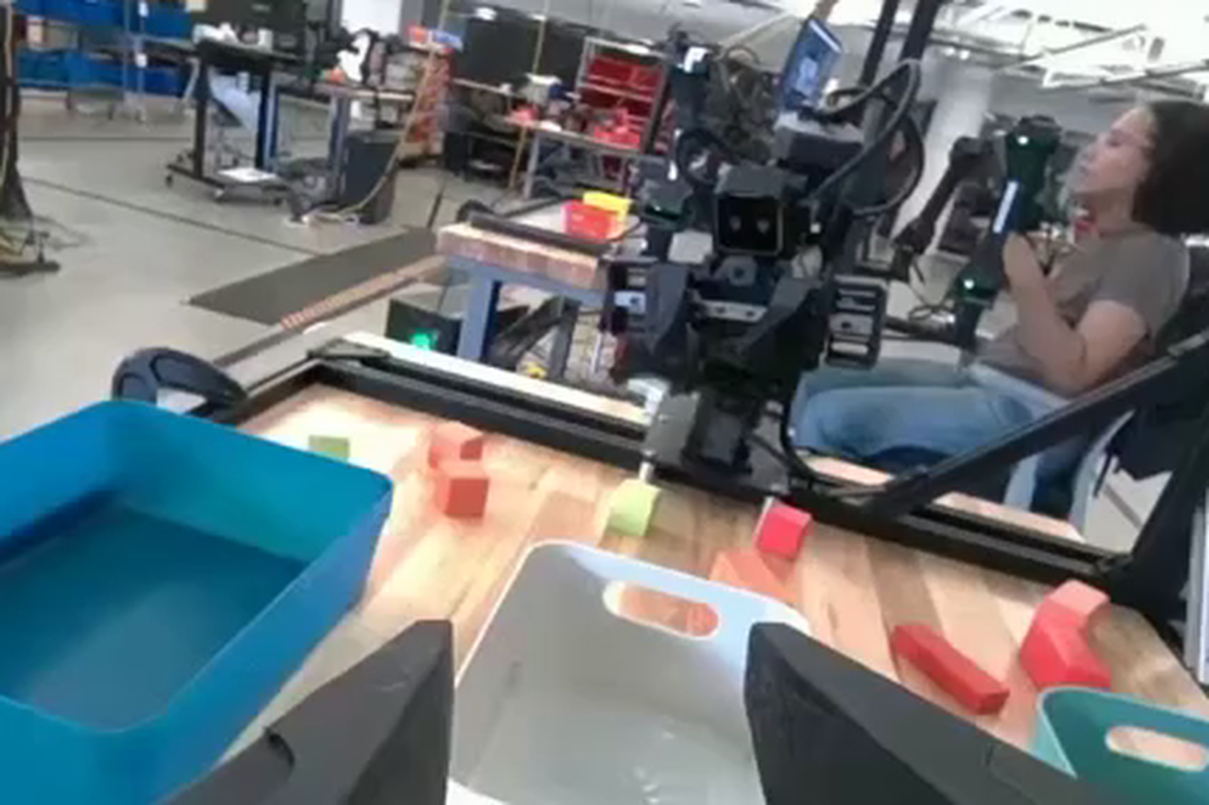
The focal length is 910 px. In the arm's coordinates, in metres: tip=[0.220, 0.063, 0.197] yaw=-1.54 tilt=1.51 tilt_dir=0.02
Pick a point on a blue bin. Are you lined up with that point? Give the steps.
Blue bin: pixel (12, 638)
Spot straight below the gripper: below the picture
Error right in the picture: about -0.217 m
Error up in the picture: about 0.267 m
Picture right, in the arm's axes = (cos(yaw), sin(yaw)) = (cos(-1.54), sin(-1.54)) = (0.031, -1.000)
Picture up, in the arm's axes = (-sin(yaw), cos(yaw)) = (1.000, 0.031)
Move = error right * picture right + error up * picture up = -0.217 * (0.031, -1.000) + 0.267 * (1.000, 0.031) = (0.260, 0.225) m
Target = tip + move = (0.220, 0.063) + (0.260, 0.225) = (0.480, 0.288) m
Distance to move = sqrt(0.260^2 + 0.225^2) = 0.344 m
Lined up (within 0.02 m)? 0.344 >= 0.02, so no
